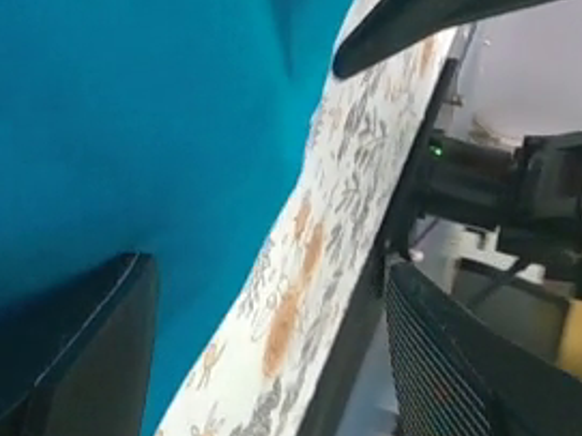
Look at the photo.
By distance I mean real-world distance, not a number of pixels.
distance from pixel (x=99, y=402) to pixel (x=490, y=59) - 85.4 cm
pixel (x=37, y=282) depth estimate - 13.8 cm
pixel (x=99, y=402) range from camera - 10.6 cm
pixel (x=41, y=11) depth - 12.2 cm
distance camera to pixel (x=490, y=59) - 90.3 cm
d(pixel (x=41, y=11), pixel (x=37, y=282)) - 4.4 cm
range to pixel (x=404, y=267) - 13.9 cm
which farther pixel (x=439, y=376) or pixel (x=119, y=331) - pixel (x=119, y=331)
